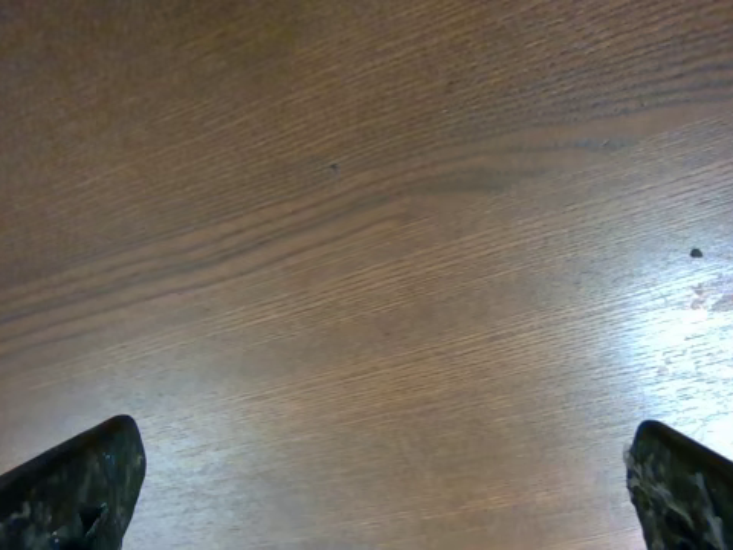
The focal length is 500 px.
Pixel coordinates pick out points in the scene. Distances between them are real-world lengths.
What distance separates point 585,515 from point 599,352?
109mm

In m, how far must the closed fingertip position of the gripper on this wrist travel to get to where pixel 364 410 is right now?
0.184

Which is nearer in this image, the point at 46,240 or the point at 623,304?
the point at 623,304

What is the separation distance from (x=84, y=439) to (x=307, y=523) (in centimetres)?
26.4

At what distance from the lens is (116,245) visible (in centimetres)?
25.7

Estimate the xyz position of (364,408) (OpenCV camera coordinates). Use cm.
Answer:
(-0.1, 7.4, 27.4)

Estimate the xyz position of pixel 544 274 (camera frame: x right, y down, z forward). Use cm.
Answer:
(8.5, 0.0, 23.2)

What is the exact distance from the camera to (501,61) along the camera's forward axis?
20.1cm

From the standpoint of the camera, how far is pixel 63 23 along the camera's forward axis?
220 mm

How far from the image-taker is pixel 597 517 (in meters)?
0.281

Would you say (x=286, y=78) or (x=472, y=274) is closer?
(x=286, y=78)

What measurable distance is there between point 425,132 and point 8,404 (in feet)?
0.972

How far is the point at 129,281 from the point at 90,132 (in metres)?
0.076

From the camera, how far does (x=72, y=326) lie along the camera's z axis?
0.280 metres

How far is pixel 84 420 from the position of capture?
1.001 ft

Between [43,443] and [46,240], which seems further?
[43,443]

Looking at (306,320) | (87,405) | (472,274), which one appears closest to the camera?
(472,274)

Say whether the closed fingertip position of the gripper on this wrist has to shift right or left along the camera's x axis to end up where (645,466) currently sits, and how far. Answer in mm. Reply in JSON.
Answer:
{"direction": "right", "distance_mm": 48}

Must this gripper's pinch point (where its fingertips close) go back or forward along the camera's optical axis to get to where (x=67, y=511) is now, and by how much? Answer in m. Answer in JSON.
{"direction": "back", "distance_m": 0.019}

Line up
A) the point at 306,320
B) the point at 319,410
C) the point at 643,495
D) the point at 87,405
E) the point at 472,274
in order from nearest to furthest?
the point at 643,495, the point at 472,274, the point at 306,320, the point at 319,410, the point at 87,405

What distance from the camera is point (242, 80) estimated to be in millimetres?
219

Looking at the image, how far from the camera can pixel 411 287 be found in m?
0.244

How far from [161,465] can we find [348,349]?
150 mm

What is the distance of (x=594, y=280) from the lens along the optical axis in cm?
23.0

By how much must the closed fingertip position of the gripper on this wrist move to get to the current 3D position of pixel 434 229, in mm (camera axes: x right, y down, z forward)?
(29, -56, 137)

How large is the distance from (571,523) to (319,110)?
0.268 meters

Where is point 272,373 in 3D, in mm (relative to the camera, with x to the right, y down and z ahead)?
(-51, 54, 274)
